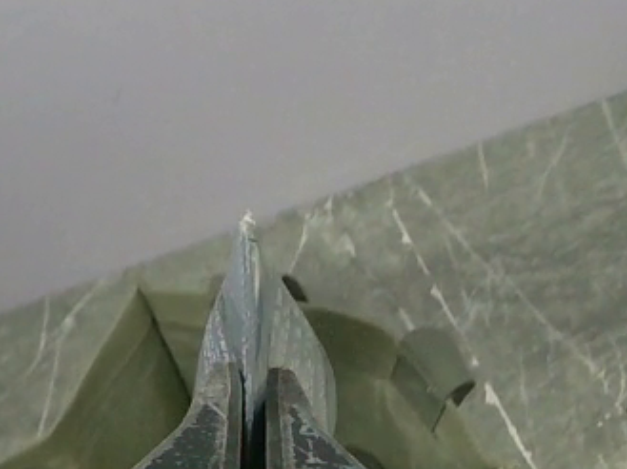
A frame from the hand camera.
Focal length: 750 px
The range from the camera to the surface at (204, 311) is 16.5 inches.
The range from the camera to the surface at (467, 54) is 29.9 inches.
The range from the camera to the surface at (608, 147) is 32.7 inches.
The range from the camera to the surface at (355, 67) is 28.4 inches.
